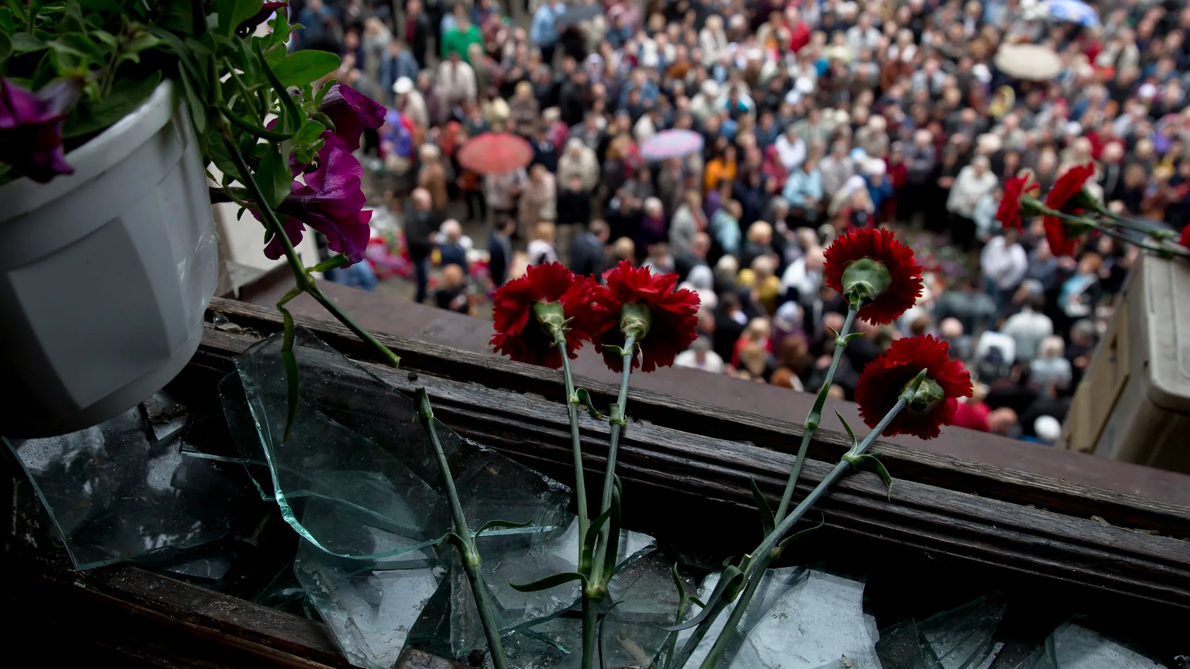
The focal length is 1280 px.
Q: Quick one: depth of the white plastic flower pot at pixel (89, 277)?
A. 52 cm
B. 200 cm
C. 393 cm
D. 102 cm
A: A. 52 cm
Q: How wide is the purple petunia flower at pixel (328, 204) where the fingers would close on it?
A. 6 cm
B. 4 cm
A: A. 6 cm
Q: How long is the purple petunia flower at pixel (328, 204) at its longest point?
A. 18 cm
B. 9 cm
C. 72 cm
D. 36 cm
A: B. 9 cm
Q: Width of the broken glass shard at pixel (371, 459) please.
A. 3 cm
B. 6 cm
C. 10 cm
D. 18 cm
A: C. 10 cm
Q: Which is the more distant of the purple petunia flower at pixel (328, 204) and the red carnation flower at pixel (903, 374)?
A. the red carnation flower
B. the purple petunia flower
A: A. the red carnation flower
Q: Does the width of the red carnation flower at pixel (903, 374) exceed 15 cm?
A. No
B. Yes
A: A. No
